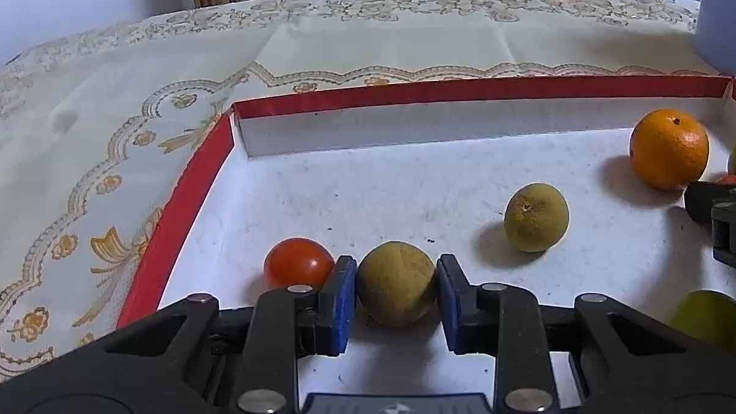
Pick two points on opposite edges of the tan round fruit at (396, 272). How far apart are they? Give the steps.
Physical size ≈ 2.8 cm
Endpoints: (396, 241), (396, 326)
Size in pixels = 326 - 241 = 85 px
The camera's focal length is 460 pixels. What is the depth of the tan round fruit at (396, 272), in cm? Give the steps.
Depth = focal length * physical size / size in pixels = 460 * 2.8 / 85 = 15.2 cm
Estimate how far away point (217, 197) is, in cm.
20.2
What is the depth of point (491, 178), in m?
0.22
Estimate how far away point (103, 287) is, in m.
0.17
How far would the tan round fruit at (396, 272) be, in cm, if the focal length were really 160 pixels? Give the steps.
Depth = focal length * physical size / size in pixels = 160 * 2.8 / 85 = 5.3 cm
